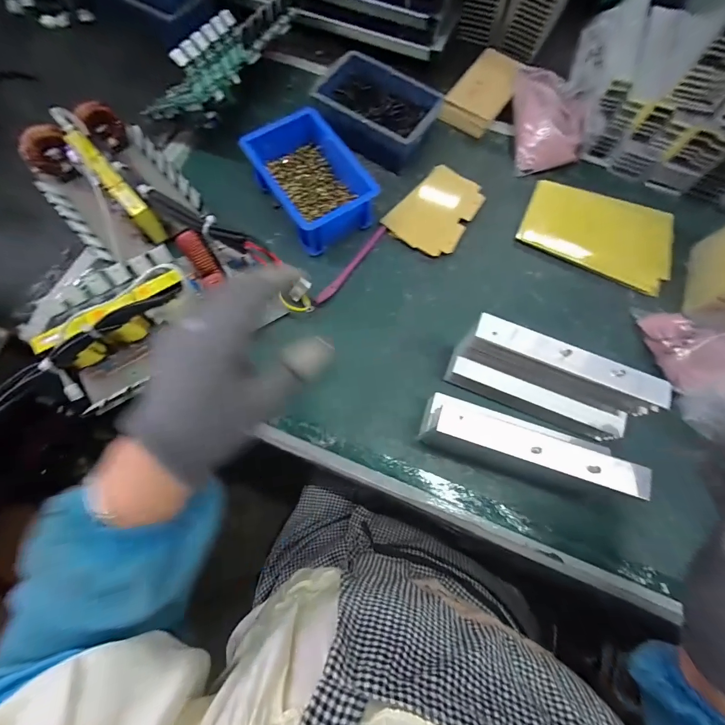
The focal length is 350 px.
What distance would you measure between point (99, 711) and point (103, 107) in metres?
0.554

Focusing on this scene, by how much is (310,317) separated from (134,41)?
0.569m

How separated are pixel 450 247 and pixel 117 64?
0.633 metres

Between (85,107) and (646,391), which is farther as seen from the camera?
(85,107)

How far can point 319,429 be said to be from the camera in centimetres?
35.2

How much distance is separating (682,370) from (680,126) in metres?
0.277

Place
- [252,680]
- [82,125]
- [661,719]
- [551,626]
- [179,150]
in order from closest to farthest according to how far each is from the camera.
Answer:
[252,680] < [661,719] < [82,125] < [179,150] < [551,626]

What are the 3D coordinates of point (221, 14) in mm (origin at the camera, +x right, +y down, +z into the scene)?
(-204, -504, 512)

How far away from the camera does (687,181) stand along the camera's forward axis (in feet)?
1.458

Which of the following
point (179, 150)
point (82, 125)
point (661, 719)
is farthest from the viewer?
point (179, 150)

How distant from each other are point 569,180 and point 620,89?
0.100 meters

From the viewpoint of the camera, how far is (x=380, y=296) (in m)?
0.413

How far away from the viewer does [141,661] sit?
7.71 inches

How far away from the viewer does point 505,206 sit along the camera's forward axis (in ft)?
1.463

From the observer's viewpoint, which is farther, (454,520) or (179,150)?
(179,150)

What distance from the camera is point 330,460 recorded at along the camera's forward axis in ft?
1.145

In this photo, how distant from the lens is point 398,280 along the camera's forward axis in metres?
0.413

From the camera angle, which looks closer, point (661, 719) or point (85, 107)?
point (661, 719)

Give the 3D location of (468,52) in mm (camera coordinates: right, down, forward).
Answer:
(161, -472, 539)

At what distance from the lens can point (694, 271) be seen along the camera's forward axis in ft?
1.331

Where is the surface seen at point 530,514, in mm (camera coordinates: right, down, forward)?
(162, 147, 342)

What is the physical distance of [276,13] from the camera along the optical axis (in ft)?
1.475

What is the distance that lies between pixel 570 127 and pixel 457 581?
0.554 meters
